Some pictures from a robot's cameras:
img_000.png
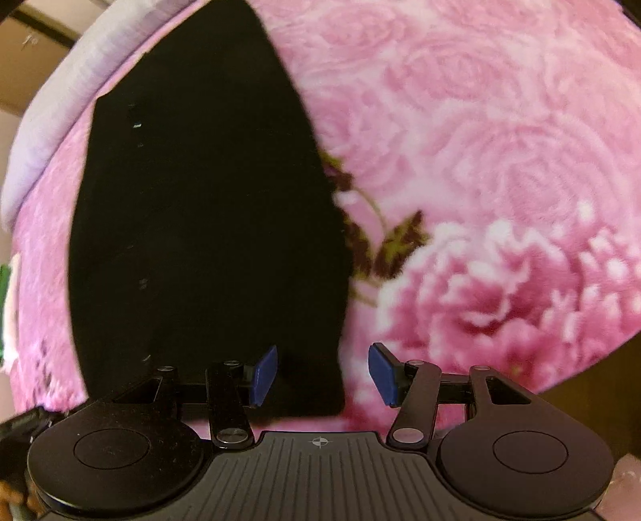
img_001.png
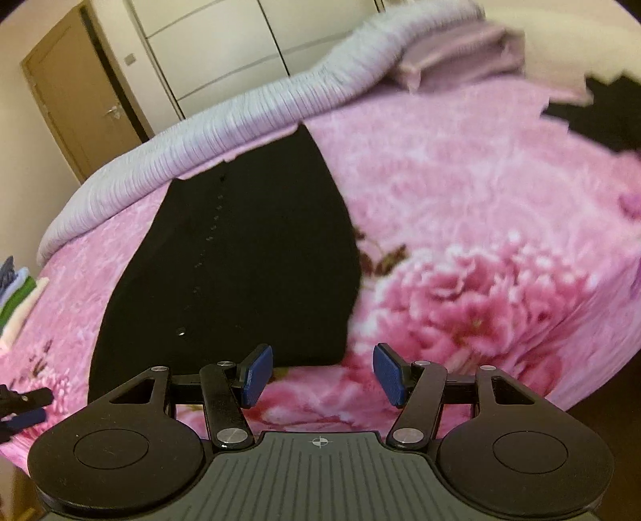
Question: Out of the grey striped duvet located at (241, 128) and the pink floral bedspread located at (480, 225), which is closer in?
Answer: pink floral bedspread

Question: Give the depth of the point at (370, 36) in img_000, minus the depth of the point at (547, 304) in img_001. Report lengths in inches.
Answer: 2.0

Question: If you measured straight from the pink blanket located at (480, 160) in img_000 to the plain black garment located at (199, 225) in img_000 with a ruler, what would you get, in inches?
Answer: 9.5

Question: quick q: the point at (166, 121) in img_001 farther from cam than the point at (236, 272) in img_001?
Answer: Yep

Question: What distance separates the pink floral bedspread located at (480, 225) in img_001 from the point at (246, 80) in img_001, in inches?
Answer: 91.3

